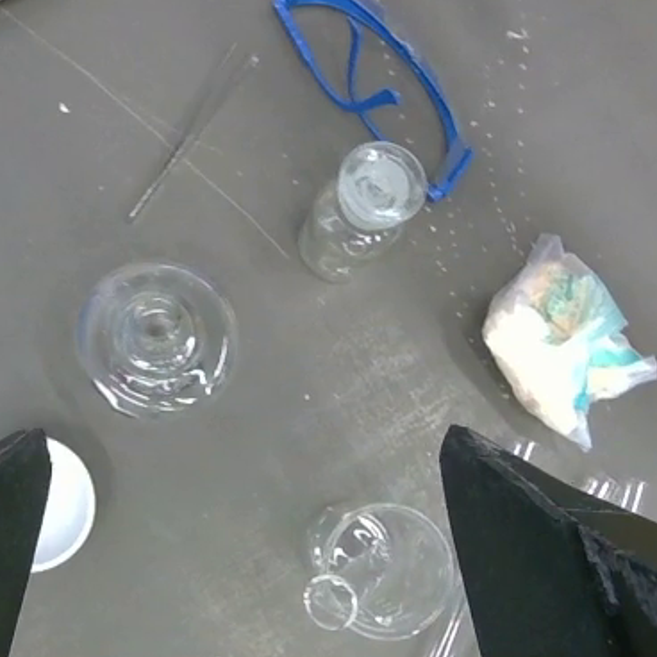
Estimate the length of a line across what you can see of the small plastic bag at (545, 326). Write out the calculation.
True size ≈ 7.9 cm
Endpoints: (507, 288), (615, 395)
Size in pixels = √((615 - 507)² + (395 - 288)²) = 152 px
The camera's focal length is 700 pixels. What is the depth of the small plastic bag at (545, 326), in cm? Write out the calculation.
Depth = focal length · true size / size in pixels = 700 · 7.9 / 152 = 36.4 cm
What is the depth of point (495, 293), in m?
0.396
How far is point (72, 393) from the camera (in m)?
0.369
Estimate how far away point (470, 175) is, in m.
0.405
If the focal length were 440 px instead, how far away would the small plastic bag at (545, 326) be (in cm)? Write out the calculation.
Depth = focal length · true size / size in pixels = 440 · 7.9 / 152 = 22.9 cm
